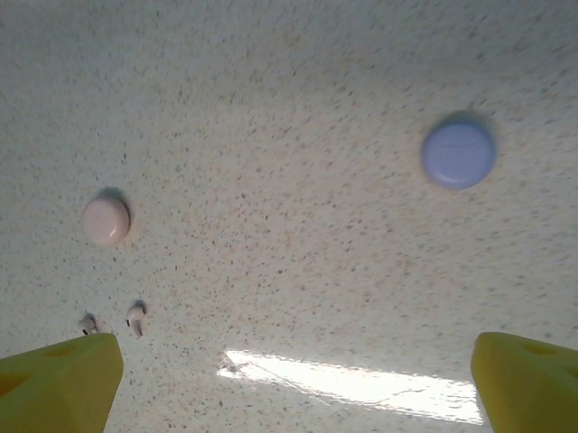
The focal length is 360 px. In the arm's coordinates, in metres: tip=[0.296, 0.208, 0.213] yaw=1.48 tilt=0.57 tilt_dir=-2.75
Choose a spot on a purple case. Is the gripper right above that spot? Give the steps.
Purple case: at (458, 153)
Going straight down, the gripper lands at: (365, 270)
Gap right in the image ≈ 0.069 m
Gap up in the image ≈ 0.086 m
Image right, in the arm's axes = (cos(yaw), sin(yaw)) = (cos(1.48), sin(1.48)) = (0.091, 0.996)
Image up, in the arm's axes = (-sin(yaw), cos(yaw)) = (-0.996, 0.091)
Move = gap right × image right + gap up × image up = 0.069 × (0.091, 0.996) + 0.086 × (-0.996, 0.091) = (-0.079, 0.077) m
Target = tip + move = (0.296, 0.208) + (-0.079, 0.077) = (0.217, 0.285) m
Distance to move = √((-0.079)² + 0.077²) = 0.110 m
Lined up (within 0.02 m)? 0.110 ≥ 0.02, so no
